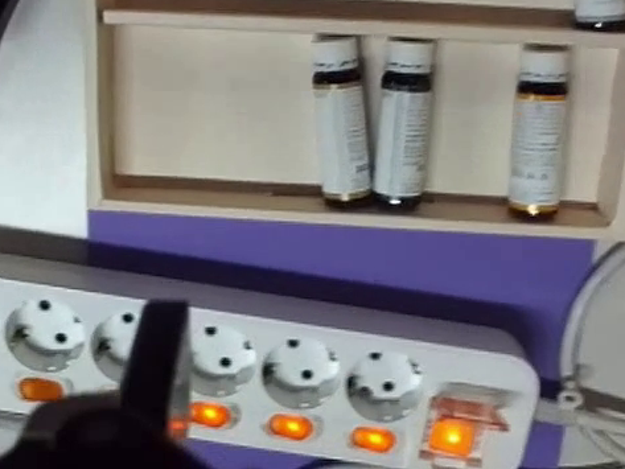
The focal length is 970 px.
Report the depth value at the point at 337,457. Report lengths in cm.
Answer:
Close to 49.5 centimetres.
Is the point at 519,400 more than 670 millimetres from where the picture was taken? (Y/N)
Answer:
N
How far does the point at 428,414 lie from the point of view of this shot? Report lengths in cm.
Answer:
Estimated at 48.3 centimetres.
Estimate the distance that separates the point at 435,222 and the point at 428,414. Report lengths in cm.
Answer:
Approximately 9.6 centimetres.
